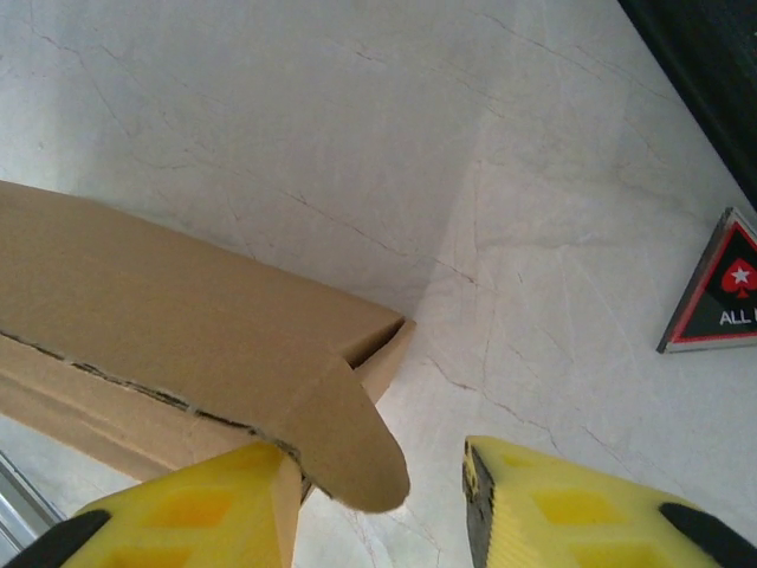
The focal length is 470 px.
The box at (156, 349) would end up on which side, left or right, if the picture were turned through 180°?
right

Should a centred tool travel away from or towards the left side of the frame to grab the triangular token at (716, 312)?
away from

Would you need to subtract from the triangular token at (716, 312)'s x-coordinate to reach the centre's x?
yes

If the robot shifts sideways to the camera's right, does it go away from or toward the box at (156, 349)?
away from

